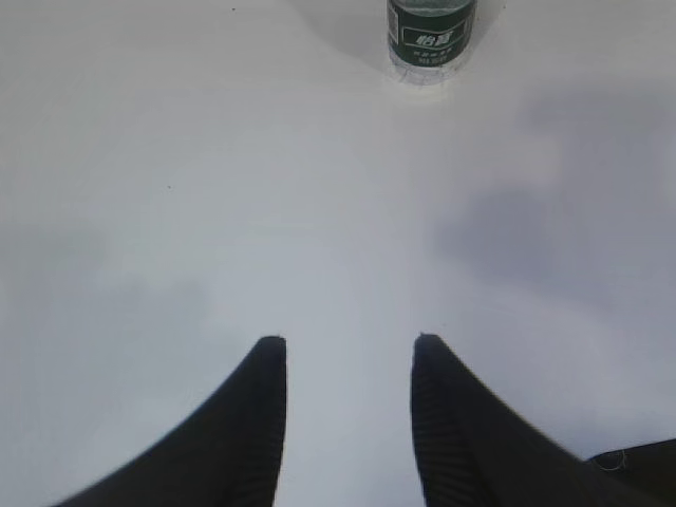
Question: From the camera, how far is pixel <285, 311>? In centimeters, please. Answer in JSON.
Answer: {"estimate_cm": 36.1}

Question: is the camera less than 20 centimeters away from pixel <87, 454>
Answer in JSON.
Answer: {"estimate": false}

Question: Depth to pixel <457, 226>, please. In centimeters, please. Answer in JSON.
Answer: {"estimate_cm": 36.3}

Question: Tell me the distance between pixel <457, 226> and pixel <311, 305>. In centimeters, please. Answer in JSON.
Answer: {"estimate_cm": 11.6}

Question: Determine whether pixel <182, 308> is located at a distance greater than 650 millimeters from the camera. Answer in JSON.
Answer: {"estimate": false}

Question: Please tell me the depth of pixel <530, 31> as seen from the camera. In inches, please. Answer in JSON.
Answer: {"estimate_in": 15.7}

